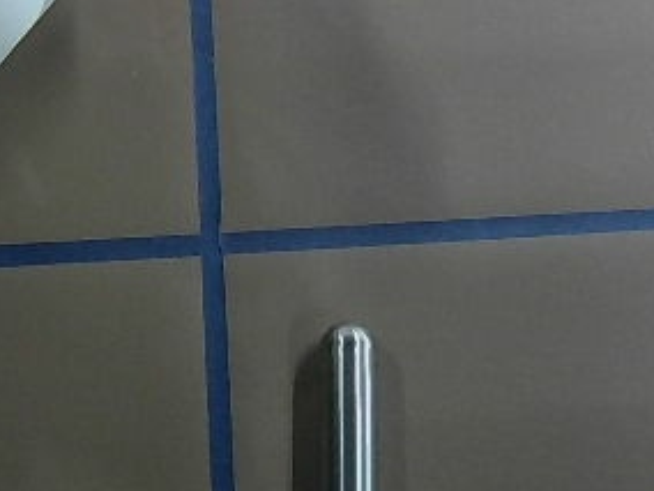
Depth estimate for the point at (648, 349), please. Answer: It's 47.1 cm away.
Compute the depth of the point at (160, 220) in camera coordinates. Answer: About 47.2 cm from the camera.
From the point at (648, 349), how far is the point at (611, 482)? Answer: They're about 6.0 cm apart.
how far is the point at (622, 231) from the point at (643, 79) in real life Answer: Around 7.2 cm, point to point.
